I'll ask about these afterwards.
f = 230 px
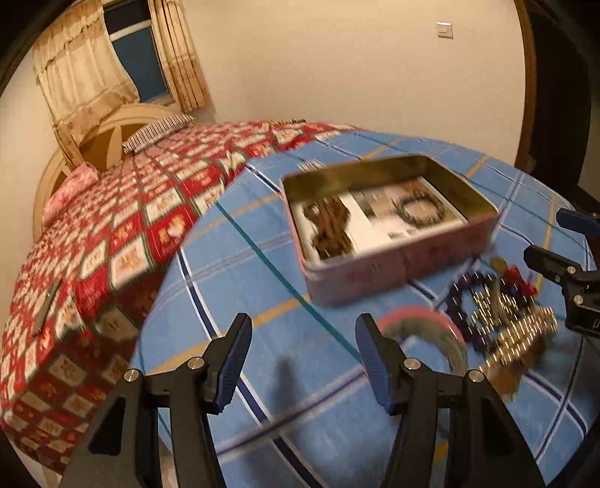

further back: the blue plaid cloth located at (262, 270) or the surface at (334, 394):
the blue plaid cloth located at (262, 270)
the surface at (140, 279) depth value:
0.293 metres
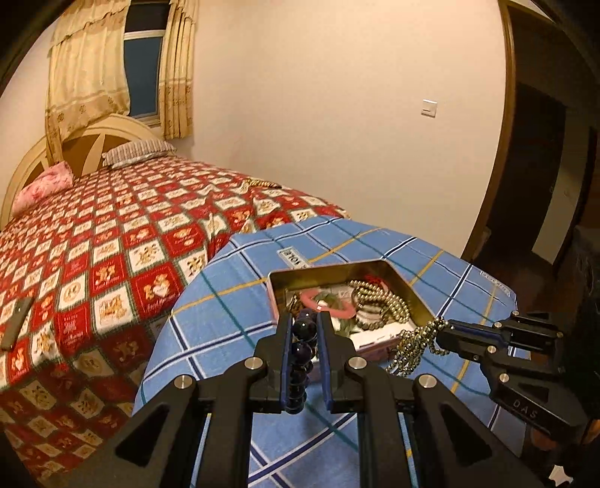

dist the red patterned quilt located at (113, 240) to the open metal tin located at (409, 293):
0.630 metres
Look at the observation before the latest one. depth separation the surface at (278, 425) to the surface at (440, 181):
0.130 metres
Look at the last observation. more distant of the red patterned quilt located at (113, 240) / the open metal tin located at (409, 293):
the red patterned quilt
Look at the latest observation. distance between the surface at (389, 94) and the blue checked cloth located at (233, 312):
1.426 metres
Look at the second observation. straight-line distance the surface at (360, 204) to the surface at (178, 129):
1.757 metres
